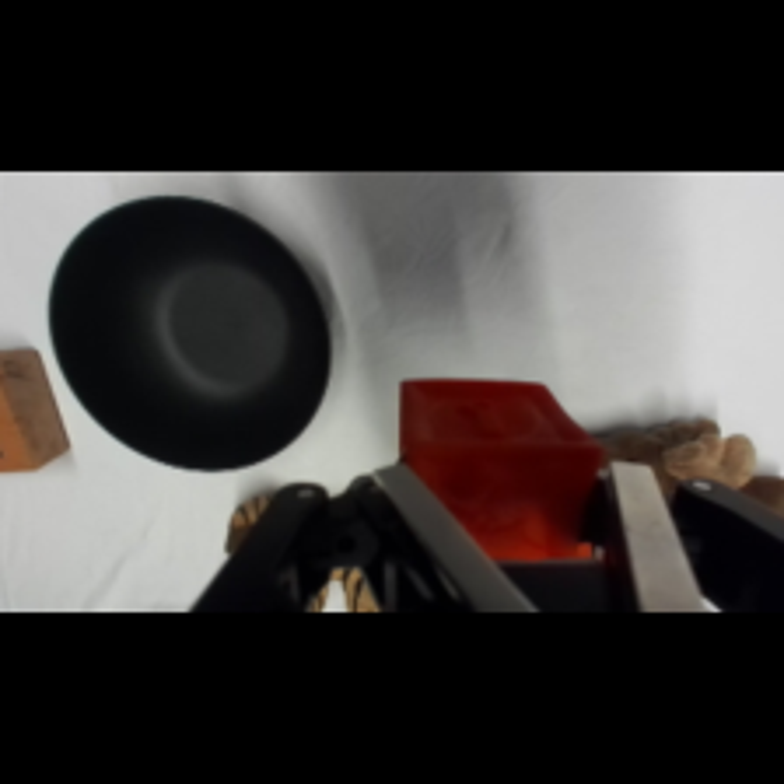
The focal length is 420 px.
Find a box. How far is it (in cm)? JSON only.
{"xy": [29, 425], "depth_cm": 31.6}
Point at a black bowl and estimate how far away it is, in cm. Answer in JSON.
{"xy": [183, 327], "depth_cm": 31.6}
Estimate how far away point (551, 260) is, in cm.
29.9
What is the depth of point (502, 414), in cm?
13.5
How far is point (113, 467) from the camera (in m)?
0.358
